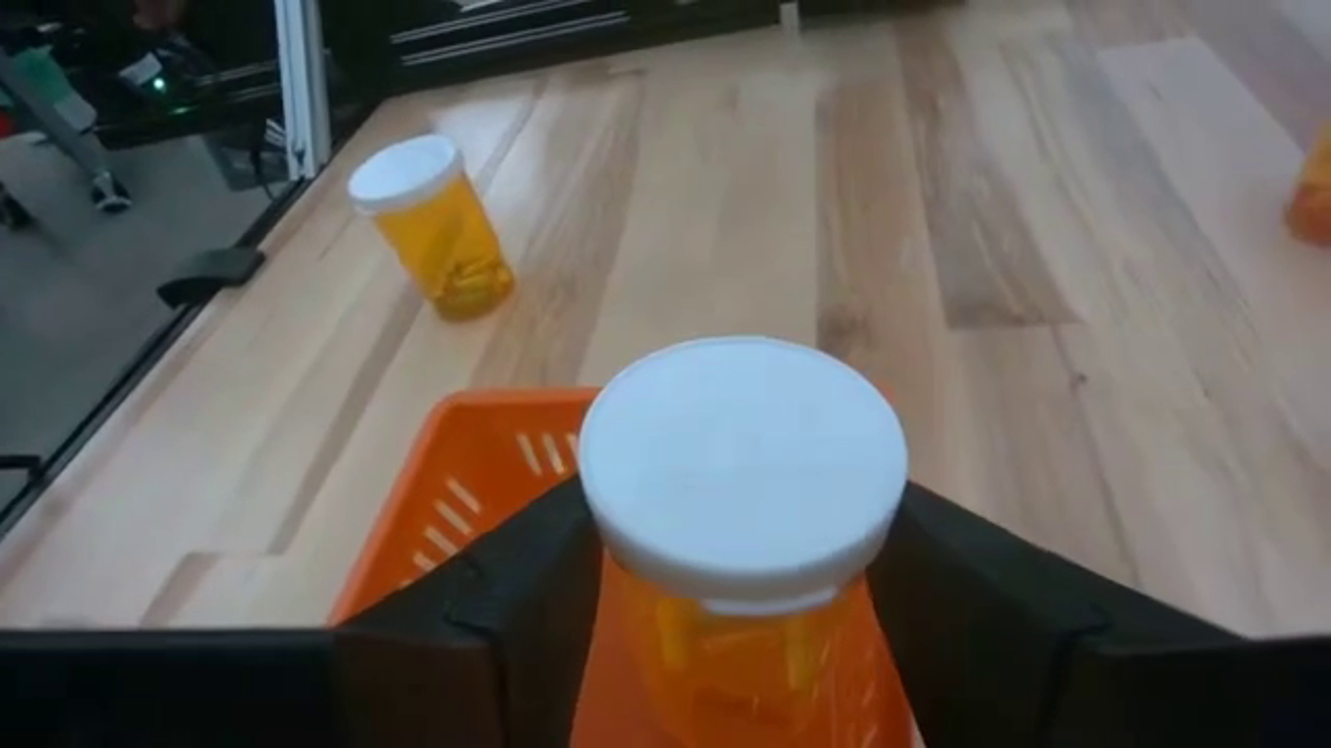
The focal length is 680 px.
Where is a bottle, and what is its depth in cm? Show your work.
Pixel: (408, 185)
Edges: (385, 150), (499, 299)
Apparent span = √((499 − 385)² + (299 − 150)²) = 188 px
True span ≈ 7.4 cm
Depth = focal length × true span ÷ apparent span = 680 × 7.4 ÷ 188 = 26.8 cm
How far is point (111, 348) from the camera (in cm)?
199.0
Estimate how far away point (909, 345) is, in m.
0.228
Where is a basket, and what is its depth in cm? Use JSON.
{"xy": [491, 458], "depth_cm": 17.9}
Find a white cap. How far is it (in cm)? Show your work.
Pixel: (741, 445)
Edges: (588, 409), (886, 528)
Apparent span = √((886 − 588)² + (528 − 409)²) = 321 px
True span ≈ 4.4 cm
Depth = focal length × true span ÷ apparent span = 680 × 4.4 ÷ 321 = 9.3 cm
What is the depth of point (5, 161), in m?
2.882
